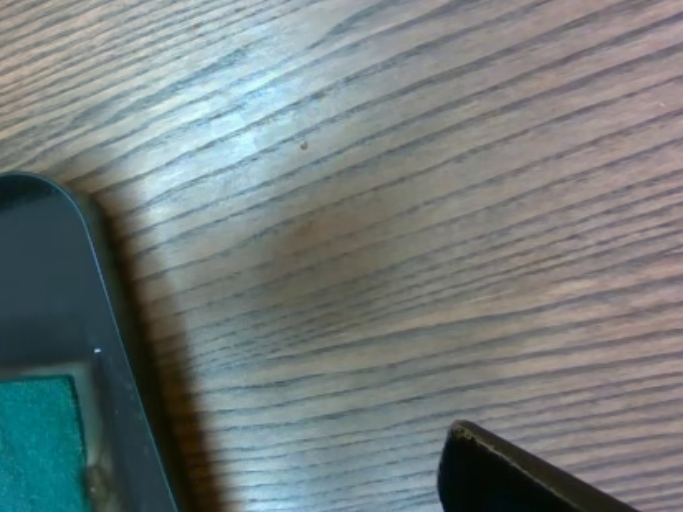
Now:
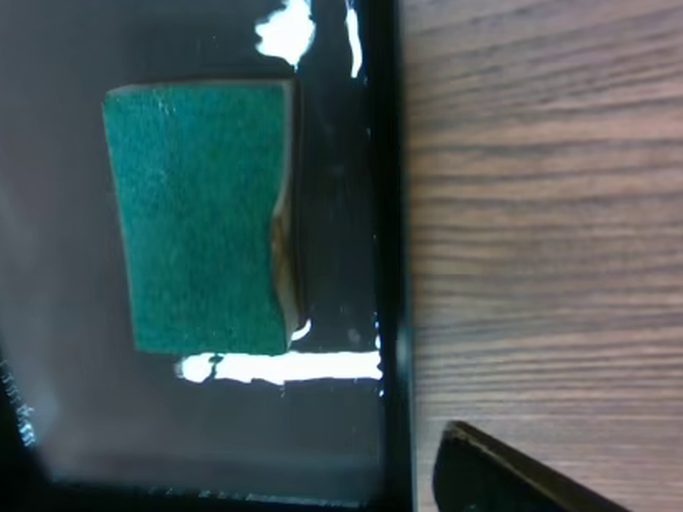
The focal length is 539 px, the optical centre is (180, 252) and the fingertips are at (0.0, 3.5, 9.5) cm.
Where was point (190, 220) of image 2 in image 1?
[26, 479]
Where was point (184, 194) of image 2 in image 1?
[17, 459]
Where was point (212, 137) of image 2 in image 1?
[28, 416]
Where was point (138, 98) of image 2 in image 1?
out of view
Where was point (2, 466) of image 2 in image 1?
out of view
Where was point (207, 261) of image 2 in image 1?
[44, 510]
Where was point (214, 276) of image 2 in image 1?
out of view
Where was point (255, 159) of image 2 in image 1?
[59, 429]
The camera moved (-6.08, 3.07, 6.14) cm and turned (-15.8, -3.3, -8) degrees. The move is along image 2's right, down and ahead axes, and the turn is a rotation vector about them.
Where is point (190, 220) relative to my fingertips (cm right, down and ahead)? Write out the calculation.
In image 1: (26, 479)
Lens distortion: small
With the camera's turn undone = (26, 479) rotated by (15.8, 3.3, 8) degrees = (50, 298)
Shift in x = 50 - 190 = -140 px
Pixels from centre = 50 - 180 = -130 px
Depth = (focal length × move right - pixels from centre × move ahead) / shift = (539 × (-6.08) - (-130) × 6.14) / (-140) = (-3277.12 - (-798.2)) / (-140) = -2478.92 / (-140) = 17.7 cm
Right of the camera = (x - centre x) × depth / focal length = (190 - 180) × 17.7 / 539 = 0.3 cm
Down from the camera = (y - centre y) × depth / focal length = (220 - 252) × 17.7 / 539 = -1.1 cm
From the fingertips = (right, down, depth) - fingertips = (0.3, -1.1, 17.7) - (0.0, 3.5, 9.5) = (0.3, -4.6, 8.2) cm
Between the fingers? no
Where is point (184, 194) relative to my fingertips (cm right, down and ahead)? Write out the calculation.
In image 1: (17, 459)
Lens distortion: small
With the camera's turn undone = (17, 459) rotated by (15.8, 3.3, 8) degrees = (43, 279)
Shift in x = 43 - 184 = -141 px
Pixels from centre = 43 - 180 = -137 px
Depth = (focal length × move right - pixels from centre × move ahead) / shift = (539 × (-6.08) - (-137) × 6.14) / (-141) = (-3277.12 - (-841.18)) / (-141) = -2435.94 / (-141) = 17.3 cm
Right of the camera = (x - centre x) × depth / focal length = (184 - 180) × 17.3 / 539 = 0.1 cm
Down from the camera = (y - centre y) × depth / focal length = (194 - 252) × 17.3 / 539 = -1.9 cm
From the fingertips = (right, down, depth) - fingertips = (0.1, -1.9, 17.3) - (0.0, 3.5, 9.5) = (0.1, -5.4, 7.8) cm
Between the fingers? no
